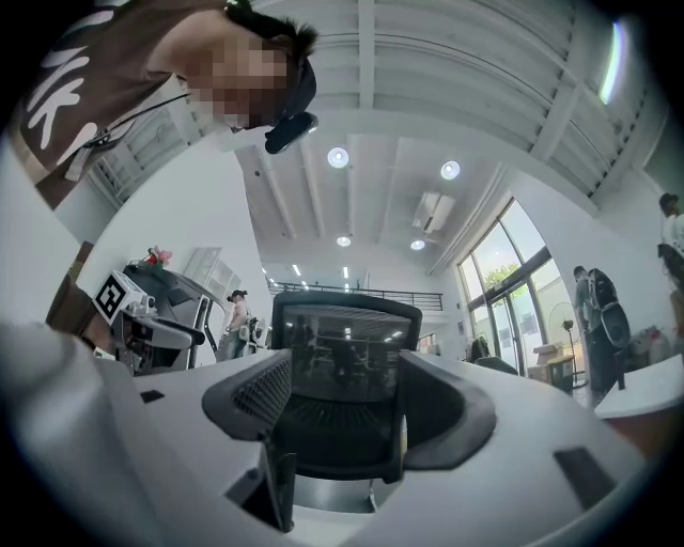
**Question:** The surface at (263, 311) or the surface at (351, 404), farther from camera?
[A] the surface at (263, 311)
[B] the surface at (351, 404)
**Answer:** [A] the surface at (263, 311)

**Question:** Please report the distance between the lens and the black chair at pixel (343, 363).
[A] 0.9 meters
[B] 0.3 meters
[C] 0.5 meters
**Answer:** [C] 0.5 meters

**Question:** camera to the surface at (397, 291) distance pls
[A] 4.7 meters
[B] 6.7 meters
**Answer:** [B] 6.7 meters

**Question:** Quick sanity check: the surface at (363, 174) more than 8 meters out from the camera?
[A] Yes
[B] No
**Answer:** [B] No

